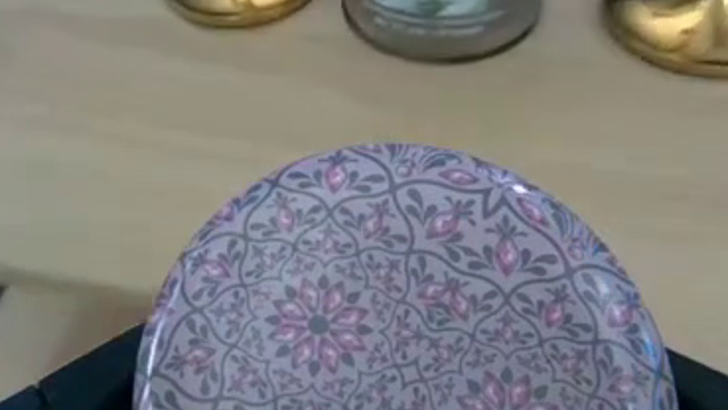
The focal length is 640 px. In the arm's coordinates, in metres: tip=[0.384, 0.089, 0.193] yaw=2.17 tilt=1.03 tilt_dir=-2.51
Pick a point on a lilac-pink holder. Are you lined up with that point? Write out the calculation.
Lilac-pink holder: pixel (407, 357)
Spot straight below the gripper: (374, 338)
Error right in the picture ≈ 0.002 m
Error up in the picture ≈ -0.020 m
Picture right, in the arm's axes = (cos(yaw), sin(yaw)) = (cos(2.17), sin(2.17)) = (-0.564, 0.826)
Picture up, in the arm's axes = (-sin(yaw), cos(yaw)) = (-0.826, -0.564)
Move = error right · picture right + error up · picture up = 0.002 · (-0.564, 0.826) + (-0.020) · (-0.826, -0.564) = (0.015, 0.013) m
New position = tip + move = (0.384, 0.089) + (0.015, 0.013) = (0.399, 0.102) m
Length of the move = √(0.015² + 0.013²) = 0.01985 m
Lined up (within 0.02 m)? 0.01985 < 0.02, so yes
